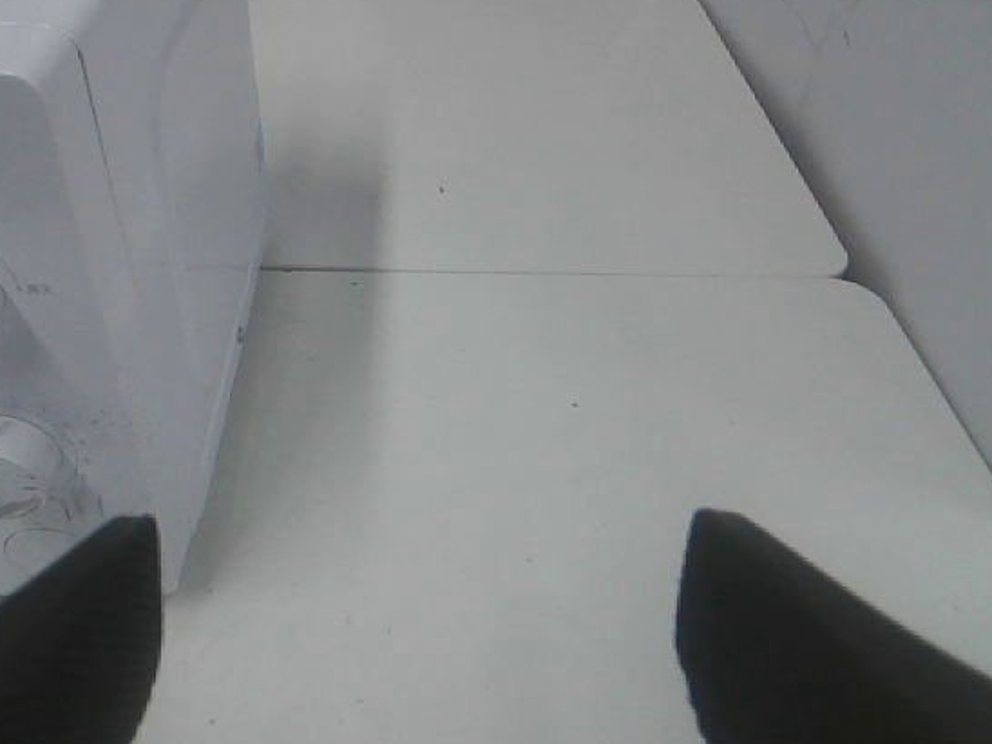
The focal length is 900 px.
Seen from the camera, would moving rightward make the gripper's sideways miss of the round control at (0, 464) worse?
Yes.
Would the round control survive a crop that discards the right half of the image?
Yes.
